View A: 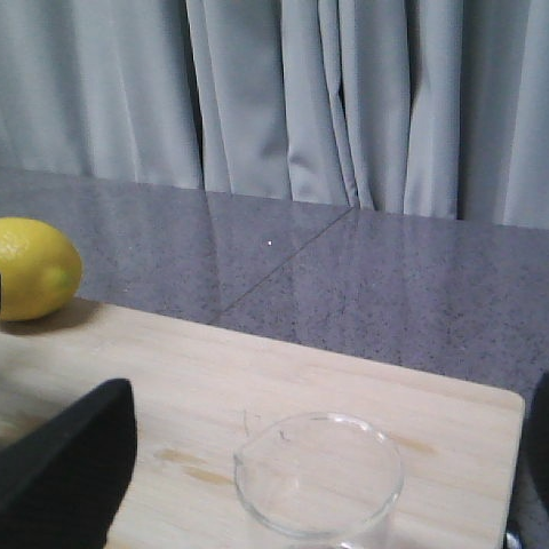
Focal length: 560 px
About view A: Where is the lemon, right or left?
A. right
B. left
B.
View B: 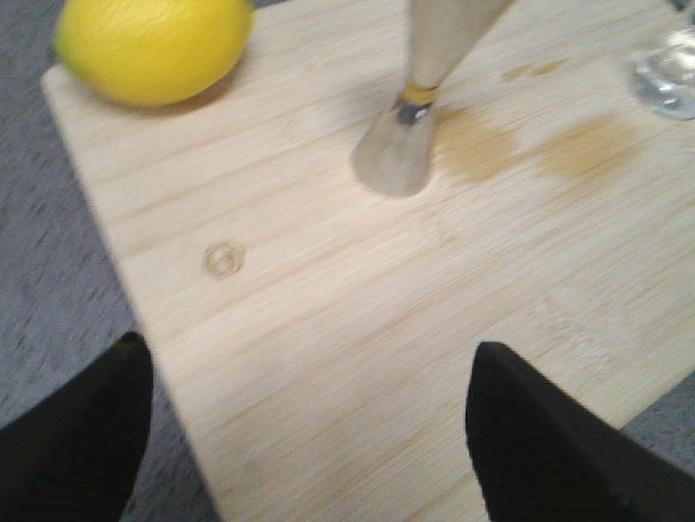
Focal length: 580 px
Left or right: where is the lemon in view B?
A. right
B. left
B.
